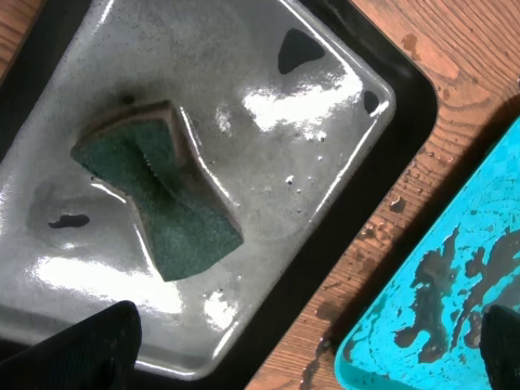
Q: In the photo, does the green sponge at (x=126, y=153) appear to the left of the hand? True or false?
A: true
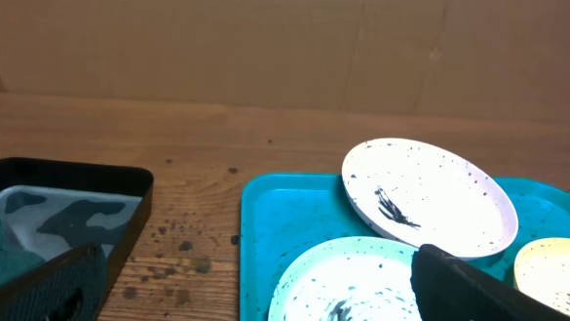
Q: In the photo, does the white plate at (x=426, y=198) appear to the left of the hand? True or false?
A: false
